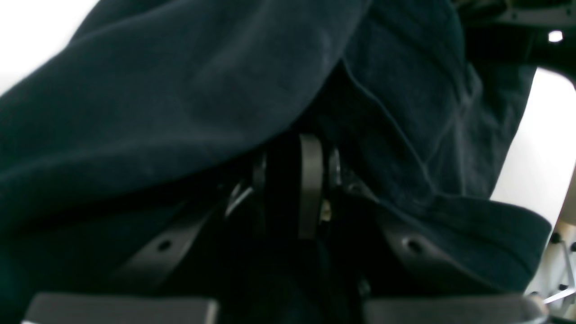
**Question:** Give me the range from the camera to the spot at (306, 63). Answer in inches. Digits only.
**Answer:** 4.2

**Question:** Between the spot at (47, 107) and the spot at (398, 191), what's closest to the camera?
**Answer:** spot at (47, 107)

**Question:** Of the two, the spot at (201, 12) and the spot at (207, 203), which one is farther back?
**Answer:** spot at (201, 12)

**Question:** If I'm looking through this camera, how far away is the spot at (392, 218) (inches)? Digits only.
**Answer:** 2.8

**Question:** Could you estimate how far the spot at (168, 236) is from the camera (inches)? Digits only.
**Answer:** 2.5

